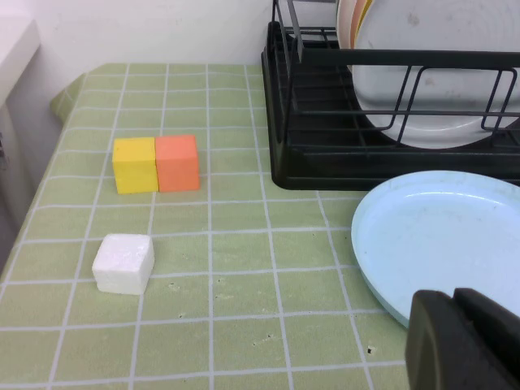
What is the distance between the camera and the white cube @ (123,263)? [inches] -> About 14.0 inches.
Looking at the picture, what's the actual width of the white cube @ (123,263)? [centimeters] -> About 4.5 centimeters.
